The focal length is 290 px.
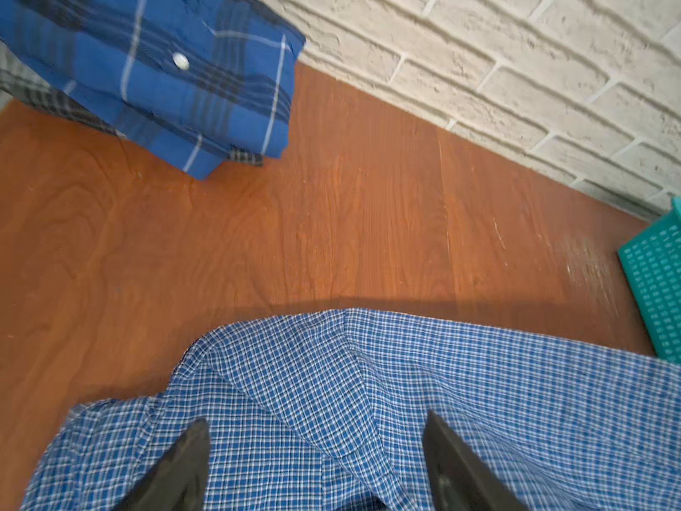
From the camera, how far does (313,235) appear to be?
334mm

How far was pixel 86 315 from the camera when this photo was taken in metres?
0.21

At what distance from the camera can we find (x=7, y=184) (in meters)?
0.23

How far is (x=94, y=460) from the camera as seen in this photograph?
0.573 ft

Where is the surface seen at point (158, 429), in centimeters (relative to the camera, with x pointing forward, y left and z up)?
(19.5, 13.2, -11.8)

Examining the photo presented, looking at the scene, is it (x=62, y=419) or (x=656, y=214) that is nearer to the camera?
(x=62, y=419)

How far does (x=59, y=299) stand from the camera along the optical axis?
0.21 m

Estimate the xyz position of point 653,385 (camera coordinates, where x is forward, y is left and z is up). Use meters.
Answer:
(0.317, -0.322, -0.126)

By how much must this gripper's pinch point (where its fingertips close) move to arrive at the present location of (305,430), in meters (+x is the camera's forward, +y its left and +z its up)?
(0.132, 0.021, -0.078)

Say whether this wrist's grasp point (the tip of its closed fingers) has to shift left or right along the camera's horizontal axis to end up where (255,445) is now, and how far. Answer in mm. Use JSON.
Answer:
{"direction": "left", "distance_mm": 59}

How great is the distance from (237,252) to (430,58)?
0.40 metres

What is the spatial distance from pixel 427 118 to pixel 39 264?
0.56 m

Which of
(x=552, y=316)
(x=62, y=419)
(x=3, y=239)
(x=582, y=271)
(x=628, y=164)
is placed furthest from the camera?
(x=628, y=164)

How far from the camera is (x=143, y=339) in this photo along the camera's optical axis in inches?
8.85

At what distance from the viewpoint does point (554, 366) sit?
0.32 metres

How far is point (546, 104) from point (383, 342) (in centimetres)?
48.1

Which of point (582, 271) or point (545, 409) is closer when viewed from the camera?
point (545, 409)

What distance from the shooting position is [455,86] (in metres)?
0.48

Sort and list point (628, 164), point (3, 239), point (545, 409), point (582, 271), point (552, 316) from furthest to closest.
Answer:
point (628, 164)
point (582, 271)
point (552, 316)
point (545, 409)
point (3, 239)

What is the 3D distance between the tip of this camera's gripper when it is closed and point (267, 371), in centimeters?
15.0

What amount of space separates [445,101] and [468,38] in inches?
3.43

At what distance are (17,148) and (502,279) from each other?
0.57 meters

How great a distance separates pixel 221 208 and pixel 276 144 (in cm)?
8.8

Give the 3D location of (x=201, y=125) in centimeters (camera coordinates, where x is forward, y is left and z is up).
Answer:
(25.4, 12.7, 11.0)

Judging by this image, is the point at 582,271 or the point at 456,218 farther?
the point at 582,271

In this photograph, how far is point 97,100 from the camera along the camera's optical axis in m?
0.23

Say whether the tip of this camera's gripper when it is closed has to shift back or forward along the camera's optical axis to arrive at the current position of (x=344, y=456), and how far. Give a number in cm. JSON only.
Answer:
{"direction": "forward", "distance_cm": 13.3}
